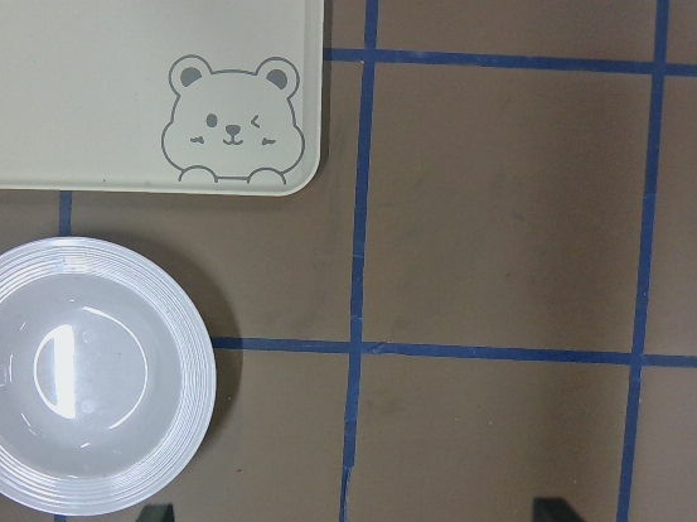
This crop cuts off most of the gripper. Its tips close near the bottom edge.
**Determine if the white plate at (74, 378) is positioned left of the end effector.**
Yep.

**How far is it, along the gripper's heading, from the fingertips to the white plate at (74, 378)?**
Approximately 328 mm.

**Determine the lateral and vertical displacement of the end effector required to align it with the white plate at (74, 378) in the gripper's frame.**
207 mm left, 36 mm down.

